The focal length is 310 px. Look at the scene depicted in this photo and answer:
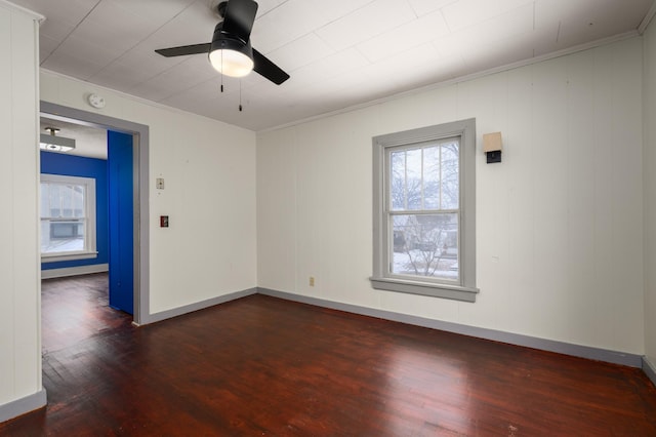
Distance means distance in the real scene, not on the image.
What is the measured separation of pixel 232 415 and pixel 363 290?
7.66 ft

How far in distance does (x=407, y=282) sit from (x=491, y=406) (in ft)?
5.51

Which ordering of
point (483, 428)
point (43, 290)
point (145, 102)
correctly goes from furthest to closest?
point (43, 290)
point (145, 102)
point (483, 428)

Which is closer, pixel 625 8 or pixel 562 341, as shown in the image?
pixel 625 8

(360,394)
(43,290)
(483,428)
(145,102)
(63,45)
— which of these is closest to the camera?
(483,428)

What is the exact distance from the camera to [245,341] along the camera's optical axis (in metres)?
3.23

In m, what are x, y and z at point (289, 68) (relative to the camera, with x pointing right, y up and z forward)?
(-0.38, 1.47, 3.04)

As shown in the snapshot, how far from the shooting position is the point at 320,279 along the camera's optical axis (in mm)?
4449

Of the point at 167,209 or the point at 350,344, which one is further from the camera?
the point at 167,209

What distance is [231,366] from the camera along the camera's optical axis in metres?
2.68

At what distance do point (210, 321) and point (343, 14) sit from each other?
354 centimetres

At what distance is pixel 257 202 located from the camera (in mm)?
5219

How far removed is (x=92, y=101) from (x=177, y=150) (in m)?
1.03

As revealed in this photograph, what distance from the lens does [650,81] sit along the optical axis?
2.36 metres

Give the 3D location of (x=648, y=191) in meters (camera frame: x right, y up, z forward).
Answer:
(2.48, 0.21, 2.40)

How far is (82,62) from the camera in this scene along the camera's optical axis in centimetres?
289

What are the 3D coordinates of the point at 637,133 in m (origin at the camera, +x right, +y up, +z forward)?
(2.51, 0.69, 2.52)

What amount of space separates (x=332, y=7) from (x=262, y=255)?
3811 mm

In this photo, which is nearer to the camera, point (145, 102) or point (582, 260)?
point (582, 260)

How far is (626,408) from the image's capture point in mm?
2023

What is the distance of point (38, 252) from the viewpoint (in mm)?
2197

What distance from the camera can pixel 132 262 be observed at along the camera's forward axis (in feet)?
13.0

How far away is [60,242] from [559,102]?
942 centimetres
